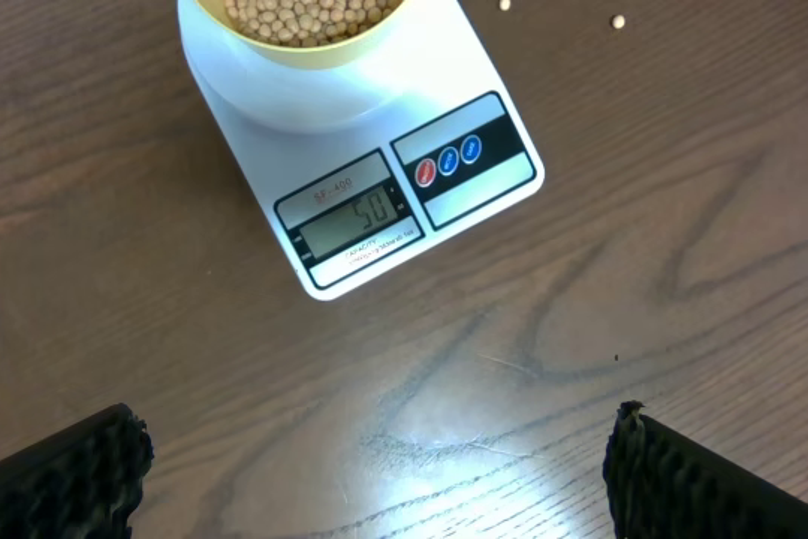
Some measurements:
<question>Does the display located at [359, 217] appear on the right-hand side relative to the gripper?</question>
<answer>no</answer>
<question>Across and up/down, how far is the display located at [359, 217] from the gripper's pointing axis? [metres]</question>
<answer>left by 0.013 metres, down by 0.021 metres</answer>
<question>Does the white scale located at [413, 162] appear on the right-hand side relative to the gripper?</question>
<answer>yes</answer>
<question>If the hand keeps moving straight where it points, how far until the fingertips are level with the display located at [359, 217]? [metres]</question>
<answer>approx. 0.184 metres</answer>
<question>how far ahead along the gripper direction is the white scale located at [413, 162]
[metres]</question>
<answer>approx. 0.198 metres</answer>
